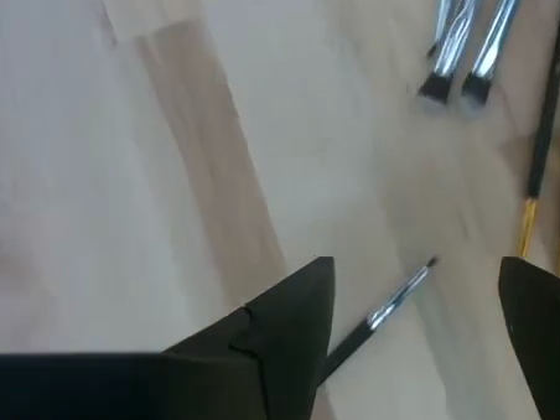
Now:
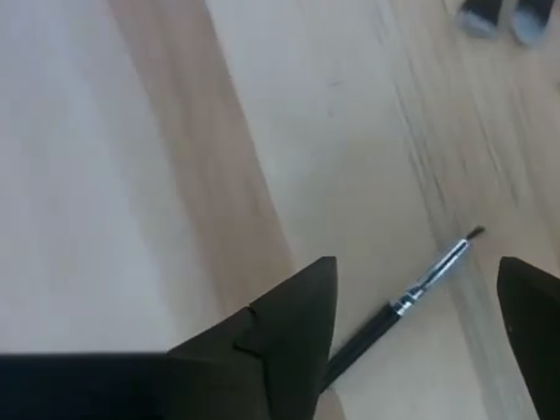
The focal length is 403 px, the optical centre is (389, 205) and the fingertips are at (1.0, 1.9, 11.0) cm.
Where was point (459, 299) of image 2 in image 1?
[423, 316]
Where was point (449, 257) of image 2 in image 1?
[414, 280]
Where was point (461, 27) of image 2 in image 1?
[420, 105]
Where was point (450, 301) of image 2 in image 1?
[416, 317]
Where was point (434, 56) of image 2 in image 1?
[401, 125]
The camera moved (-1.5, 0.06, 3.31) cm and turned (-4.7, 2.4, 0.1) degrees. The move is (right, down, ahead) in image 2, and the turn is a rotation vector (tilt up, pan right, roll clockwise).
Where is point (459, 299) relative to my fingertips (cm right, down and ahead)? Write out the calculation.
Same point in image 1: (423, 316)
Lens distortion: small
Without the rotation = (423, 316) rotated by (4.7, -2.4, -0.1) degrees = (406, 281)
Disparity in x = 406 - 459 = -53 px
Pixels from centre = 406 - 389 = 17 px
Depth = (focal length · move right - pixels from centre · move ahead) / disparity = (403 · (-1.5) - 17 · 3.31) / (-53) = (-604.5 - 56.27) / (-53) = -660.77 / (-53) = 12.5 cm
Right of the camera = (x - centre x) · depth / focal length = (459 - 389) · 12.5 / 403 = 2.2 cm
Down from the camera = (y - centre y) · depth / focal length = (299 - 205) · 12.5 / 403 = 2.9 cm
Offset = (right, down, depth) - fingertips = (2.2, 2.9, 12.5) - (1.0, 1.9, 11.0) = (1.2, 1.0, 1.5) cm
Would closing now pinch that exact spot? maybe
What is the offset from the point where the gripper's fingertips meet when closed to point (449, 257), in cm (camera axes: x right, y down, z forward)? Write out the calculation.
Same point in image 1: (414, 280)
Lens distortion: small
Without the rotation = (414, 280) rotated by (4.7, -2.4, -0.1) degrees = (397, 246)
Disparity in x = 397 - 449 = -52 px
Pixels from centre = 397 - 389 = 8 px
Depth = (focal length · move right - pixels from centre · move ahead) / disparity = (403 · (-1.5) - 8 · 3.31) / (-52) = (-604.5 - 26.48) / (-52) = -630.98 / (-52) = 12.1 cm
Right of the camera = (x - centre x) · depth / focal length = (449 - 389) · 12.1 / 403 = 1.8 cm
Down from the camera = (y - centre y) · depth / focal length = (257 - 205) · 12.1 / 403 = 1.6 cm
Offset = (right, down, depth) - fingertips = (1.8, 1.6, 12.1) - (1.0, 1.9, 11.0) = (0.8, -0.3, 1.1) cm
Would closing now pinch that exact spot? maybe
